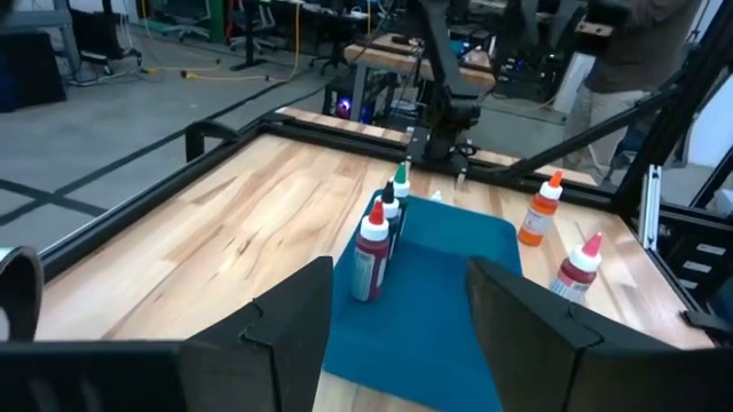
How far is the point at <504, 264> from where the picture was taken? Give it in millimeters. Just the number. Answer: 457
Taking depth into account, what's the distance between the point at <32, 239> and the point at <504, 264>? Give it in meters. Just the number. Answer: 1.945
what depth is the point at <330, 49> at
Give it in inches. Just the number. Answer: 187.7
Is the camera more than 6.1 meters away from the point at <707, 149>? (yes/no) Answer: No.
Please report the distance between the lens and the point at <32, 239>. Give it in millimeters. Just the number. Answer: 1562
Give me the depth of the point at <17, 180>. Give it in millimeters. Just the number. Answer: 1901
